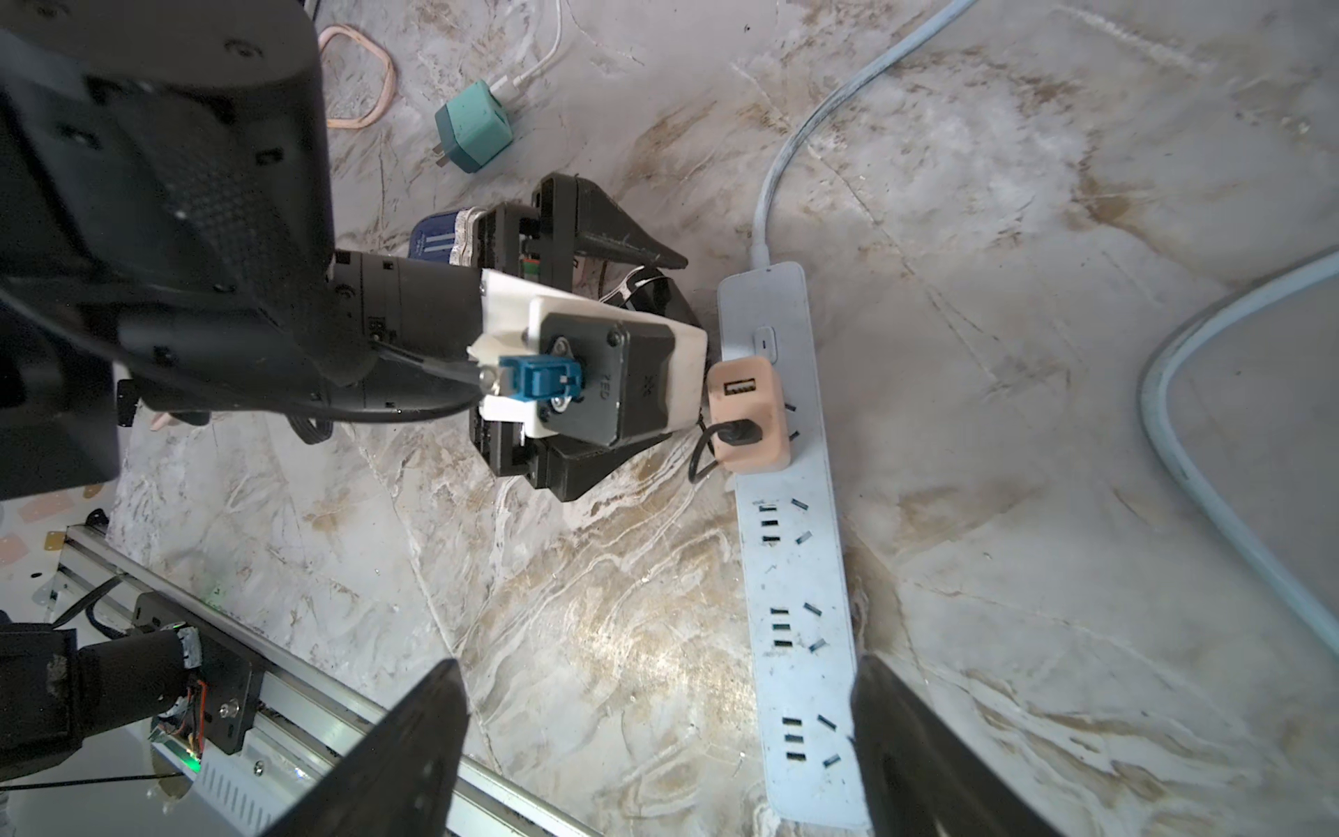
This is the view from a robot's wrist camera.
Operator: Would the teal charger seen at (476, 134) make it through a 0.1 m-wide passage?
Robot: Yes.
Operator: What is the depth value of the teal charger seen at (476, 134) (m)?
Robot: 0.334 m.
